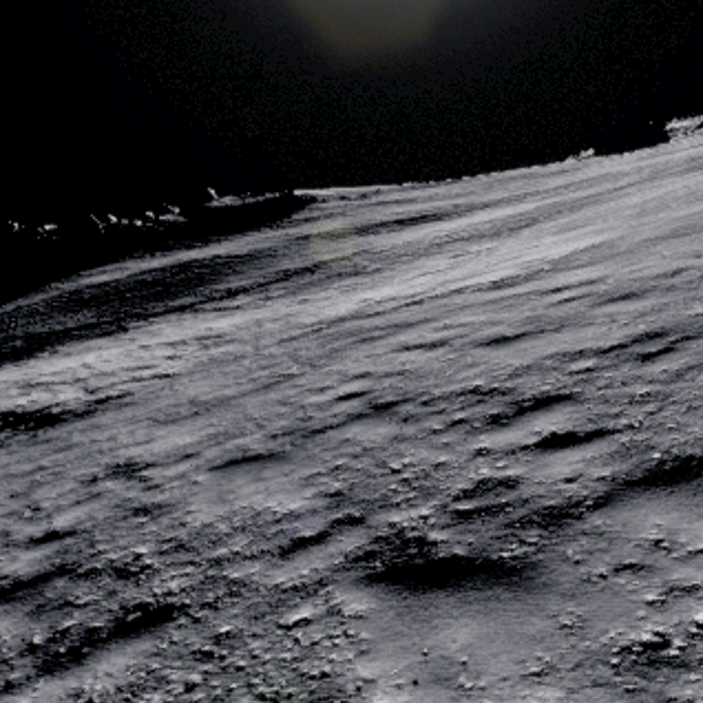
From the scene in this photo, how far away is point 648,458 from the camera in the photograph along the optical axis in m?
5.18

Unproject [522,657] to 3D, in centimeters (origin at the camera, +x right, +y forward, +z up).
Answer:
(85, 360, -155)

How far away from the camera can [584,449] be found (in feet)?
18.6

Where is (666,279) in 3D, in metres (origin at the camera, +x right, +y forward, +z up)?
(4.54, 10.50, 1.03)

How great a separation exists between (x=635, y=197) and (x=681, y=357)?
2156cm

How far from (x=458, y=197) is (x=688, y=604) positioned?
204ft

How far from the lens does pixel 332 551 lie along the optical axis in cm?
537

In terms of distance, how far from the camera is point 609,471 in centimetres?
518

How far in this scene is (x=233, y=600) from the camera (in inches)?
203

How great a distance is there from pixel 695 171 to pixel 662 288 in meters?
25.1

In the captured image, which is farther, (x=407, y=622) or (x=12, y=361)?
(x=12, y=361)

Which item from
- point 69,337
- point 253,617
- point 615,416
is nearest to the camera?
point 253,617

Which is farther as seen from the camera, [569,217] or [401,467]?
[569,217]

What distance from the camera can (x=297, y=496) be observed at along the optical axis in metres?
6.68

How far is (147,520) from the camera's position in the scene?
7.44 m

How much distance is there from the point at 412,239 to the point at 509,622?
34611 millimetres

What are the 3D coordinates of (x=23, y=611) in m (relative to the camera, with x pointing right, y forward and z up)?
(-3.01, 6.30, -2.37)

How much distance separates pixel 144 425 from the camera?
40.8 feet

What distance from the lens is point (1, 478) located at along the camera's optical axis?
12010 millimetres

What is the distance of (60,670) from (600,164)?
8102 cm

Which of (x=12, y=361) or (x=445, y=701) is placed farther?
(x=12, y=361)

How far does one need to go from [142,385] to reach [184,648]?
45.5ft

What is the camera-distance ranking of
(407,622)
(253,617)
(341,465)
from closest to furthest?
(407,622), (253,617), (341,465)
